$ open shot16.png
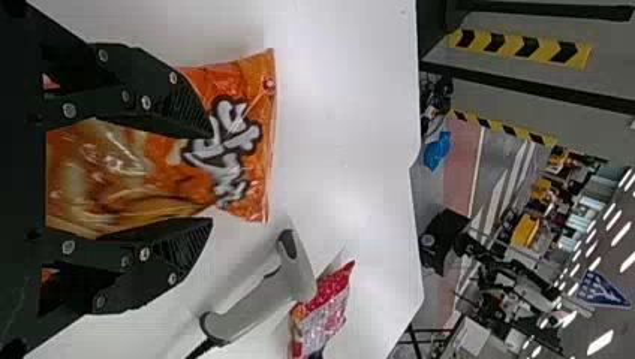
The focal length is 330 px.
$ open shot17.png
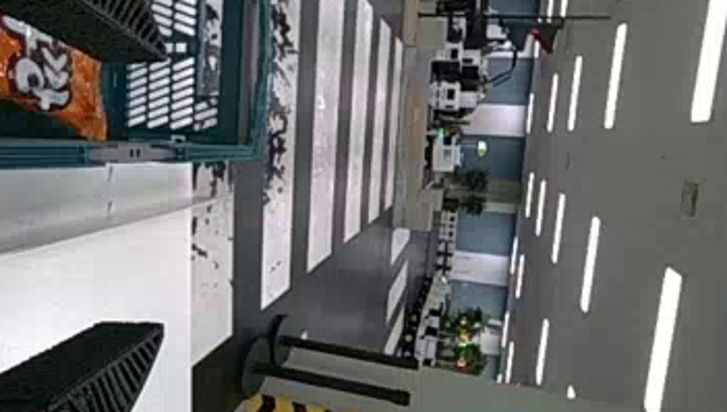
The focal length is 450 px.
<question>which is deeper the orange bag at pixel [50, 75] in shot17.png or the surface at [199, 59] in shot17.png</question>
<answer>The surface at [199, 59] in shot17.png.</answer>
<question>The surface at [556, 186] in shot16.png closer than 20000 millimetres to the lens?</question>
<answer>Yes.</answer>
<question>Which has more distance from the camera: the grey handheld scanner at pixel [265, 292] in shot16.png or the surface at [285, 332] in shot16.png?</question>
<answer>The surface at [285, 332] in shot16.png.</answer>
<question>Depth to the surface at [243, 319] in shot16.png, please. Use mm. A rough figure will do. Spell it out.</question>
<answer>Three hundred ninety-one millimetres.</answer>
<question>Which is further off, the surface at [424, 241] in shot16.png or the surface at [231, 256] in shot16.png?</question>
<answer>The surface at [424, 241] in shot16.png.</answer>
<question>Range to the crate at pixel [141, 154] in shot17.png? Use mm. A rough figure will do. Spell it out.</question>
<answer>Two hundred sixty-seven millimetres.</answer>
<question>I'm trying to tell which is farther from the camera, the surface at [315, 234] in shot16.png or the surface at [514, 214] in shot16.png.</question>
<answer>The surface at [514, 214] in shot16.png.</answer>
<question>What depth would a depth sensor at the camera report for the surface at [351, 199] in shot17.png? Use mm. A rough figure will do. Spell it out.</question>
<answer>Four thousand two hundred sixty-seven millimetres.</answer>
